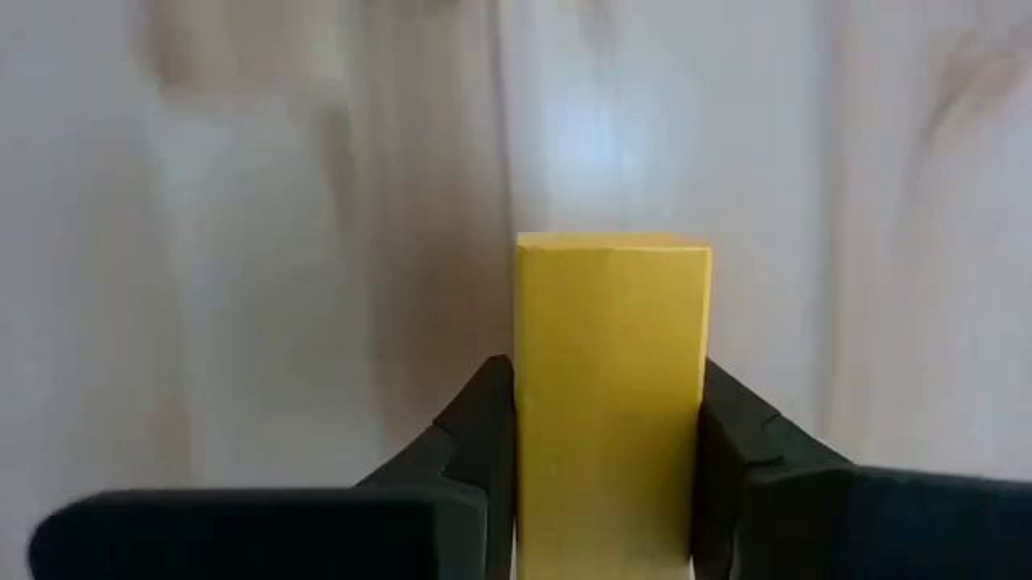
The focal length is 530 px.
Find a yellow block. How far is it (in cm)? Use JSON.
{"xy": [610, 287], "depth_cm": 7.7}
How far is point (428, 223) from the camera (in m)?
0.122
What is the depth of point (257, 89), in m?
0.116
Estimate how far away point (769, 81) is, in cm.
12.4
